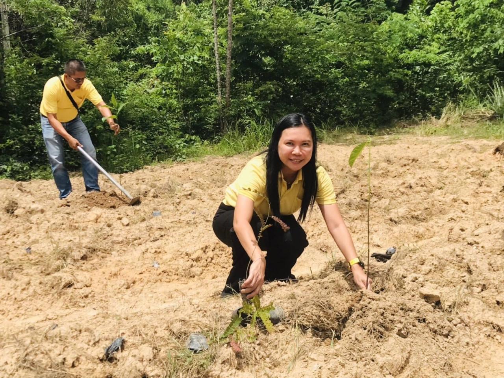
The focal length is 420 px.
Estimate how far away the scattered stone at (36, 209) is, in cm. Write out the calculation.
Opposite edges: (26, 210), (44, 208)
Actual size ≈ 17.7 cm
Size in the image = √((44 − 26)² + (210 − 208)²) = 18 px
Distance = focal length × actual size / size in the image = 420 × 17.7 / 18 = 413.0 cm
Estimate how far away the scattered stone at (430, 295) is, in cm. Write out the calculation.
Opposite edges: (419, 293), (440, 297)
Actual size ≈ 10.7 cm
Size in the image = √((440 − 419)² + (297 − 293)²) = 21 px
Distance = focal length × actual size / size in the image = 420 × 10.7 / 21 = 214.0 cm
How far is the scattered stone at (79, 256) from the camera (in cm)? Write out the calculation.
Opposite edges: (71, 255), (88, 255)
Actual size ≈ 13.3 cm
Size in the image = 88 − 71 = 17 px
Distance = focal length × actual size / size in the image = 420 × 13.3 / 17 = 328.6 cm
